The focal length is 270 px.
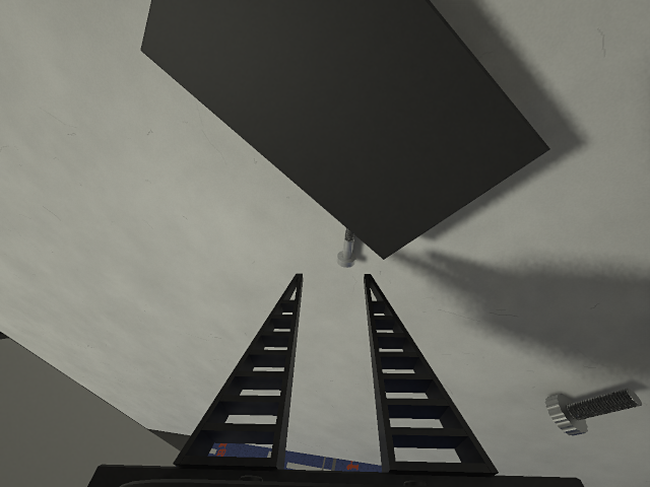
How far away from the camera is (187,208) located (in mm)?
184

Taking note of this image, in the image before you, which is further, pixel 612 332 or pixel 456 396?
pixel 456 396

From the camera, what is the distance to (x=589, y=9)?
0.09m

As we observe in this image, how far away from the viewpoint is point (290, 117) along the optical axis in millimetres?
100

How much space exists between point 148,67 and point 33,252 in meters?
0.27

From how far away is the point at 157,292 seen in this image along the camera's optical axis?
0.845 ft

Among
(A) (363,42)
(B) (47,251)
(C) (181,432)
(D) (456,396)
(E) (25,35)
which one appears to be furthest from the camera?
(C) (181,432)

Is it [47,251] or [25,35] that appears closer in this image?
[25,35]

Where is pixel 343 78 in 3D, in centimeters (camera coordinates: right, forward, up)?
(0.6, 8.9, 5.4)

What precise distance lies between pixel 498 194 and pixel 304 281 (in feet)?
0.42

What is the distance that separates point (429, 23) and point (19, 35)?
8.02 inches

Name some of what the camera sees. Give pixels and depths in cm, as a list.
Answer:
- box [350, 103]: 9.3 cm
- bolt [347, 255]: 16.1 cm

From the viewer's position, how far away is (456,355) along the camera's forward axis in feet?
0.67

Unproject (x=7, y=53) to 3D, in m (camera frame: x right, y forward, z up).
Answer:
(-0.174, 0.149, 0.104)

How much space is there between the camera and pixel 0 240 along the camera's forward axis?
0.28 m

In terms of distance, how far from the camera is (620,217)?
12.0 cm

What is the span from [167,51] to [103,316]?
33.9 centimetres

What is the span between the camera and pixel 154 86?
13.9 cm
